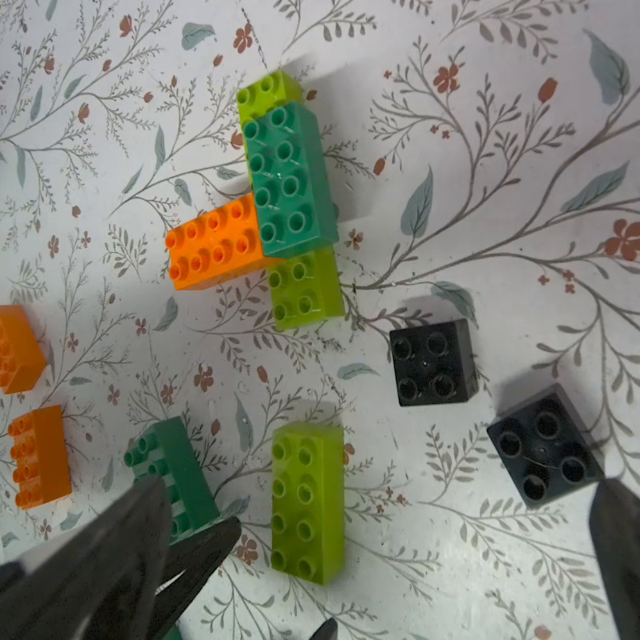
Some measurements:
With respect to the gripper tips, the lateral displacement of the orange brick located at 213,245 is eighty-nine millimetres to the left.
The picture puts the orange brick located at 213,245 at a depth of two hundred twenty-four millimetres.
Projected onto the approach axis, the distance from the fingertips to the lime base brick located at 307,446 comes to ninety millimetres.
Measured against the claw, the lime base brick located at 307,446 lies left.
